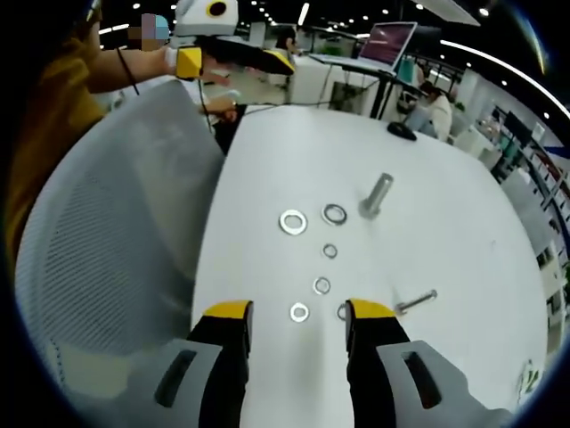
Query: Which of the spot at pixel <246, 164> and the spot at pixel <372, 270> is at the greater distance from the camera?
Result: The spot at pixel <246, 164>.
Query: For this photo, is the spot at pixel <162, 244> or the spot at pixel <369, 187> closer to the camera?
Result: The spot at pixel <162, 244>.
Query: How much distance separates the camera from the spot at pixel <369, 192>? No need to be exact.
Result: Approx. 28 cm.
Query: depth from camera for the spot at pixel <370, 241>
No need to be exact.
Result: Approx. 23 cm.
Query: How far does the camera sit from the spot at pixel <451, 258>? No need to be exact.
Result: Approx. 22 cm.
